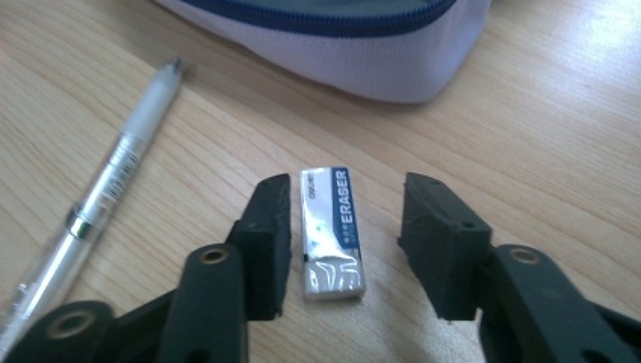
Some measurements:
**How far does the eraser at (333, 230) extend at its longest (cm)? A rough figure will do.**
4cm.

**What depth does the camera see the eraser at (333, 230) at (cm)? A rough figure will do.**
10cm.

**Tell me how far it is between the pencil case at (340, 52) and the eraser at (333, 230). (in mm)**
63mm.

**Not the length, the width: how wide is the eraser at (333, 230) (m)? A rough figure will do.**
0.02m.

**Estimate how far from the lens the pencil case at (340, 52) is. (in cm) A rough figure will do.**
12cm.

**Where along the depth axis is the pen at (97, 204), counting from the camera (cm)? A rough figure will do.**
11cm.

